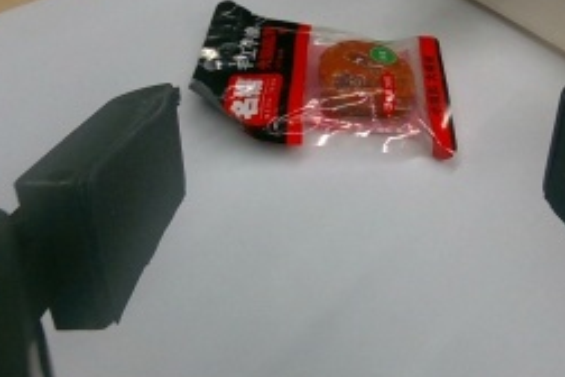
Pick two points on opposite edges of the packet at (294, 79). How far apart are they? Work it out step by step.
True span ≈ 15.6 cm
Edge pixels: (197, 62), (449, 107)
Span in pixels = √((449 − 197)² + (107 − 62)²) = 256 px
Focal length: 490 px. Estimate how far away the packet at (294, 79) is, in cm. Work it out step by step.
Depth = focal length × true span ÷ span in pixels = 490 × 15.6 ÷ 256 = 29.9 cm
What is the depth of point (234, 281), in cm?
22.0
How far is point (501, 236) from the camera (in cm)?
25.1
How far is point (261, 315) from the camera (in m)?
0.211
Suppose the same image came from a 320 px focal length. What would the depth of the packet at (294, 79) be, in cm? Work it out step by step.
Depth = focal length × true span ÷ span in pixels = 320 × 15.6 ÷ 256 = 19.5 cm
